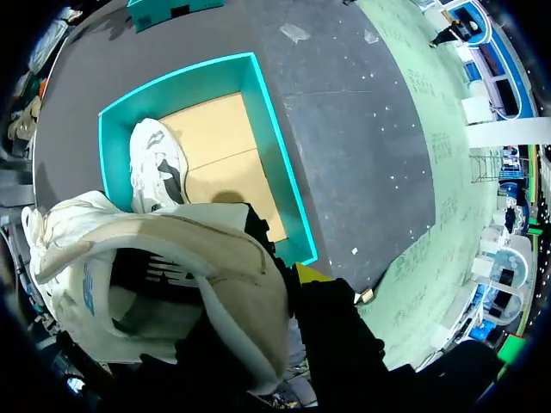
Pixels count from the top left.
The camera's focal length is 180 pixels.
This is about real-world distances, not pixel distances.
Q1. Checking: how far is the spot at <269, 79> from the spot at <387, 100>? No need to be exact. Tell me briefly.
A1. It comes to 1.7 m.

Q2. Tell me the distance from the viewpoint to the spot at <386, 133>. No need to be exact. Tell me briefly.
A2. The depth is 1.4 m.

Q3. Along the viewing direction, how far away is the spot at <369, 206>? No need to be exact. Tell me briefly.
A3. Approximately 1.4 m.

Q4. Find the depth of the spot at <406, 134>. No need to be exact. Tell me briefly.
A4. 1.5 m from the camera.

Q5. What's the distance from my viewpoint to the spot at <387, 100>? No need to be exact. Tell me briefly.
A5. It's 1.4 m away.

